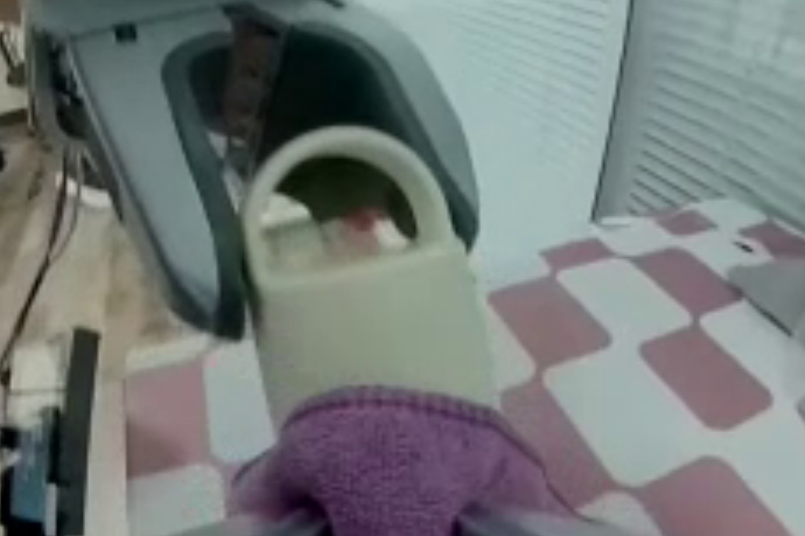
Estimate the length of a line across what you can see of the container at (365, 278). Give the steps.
True size ≈ 4.9 cm
Edges: (252, 284), (471, 258)
Apparent size = √((471 - 252)² + (284 - 258)²) = 221 px
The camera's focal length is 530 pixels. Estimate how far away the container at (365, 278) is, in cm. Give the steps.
Depth = focal length · true size / apparent size = 530 · 4.9 / 221 = 11.8 cm
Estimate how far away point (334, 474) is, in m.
0.100
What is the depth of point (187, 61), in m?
0.142
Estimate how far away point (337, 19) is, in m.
0.177
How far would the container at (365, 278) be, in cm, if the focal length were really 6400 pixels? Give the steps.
Depth = focal length · true size / apparent size = 6400 · 4.9 / 221 = 141.9 cm
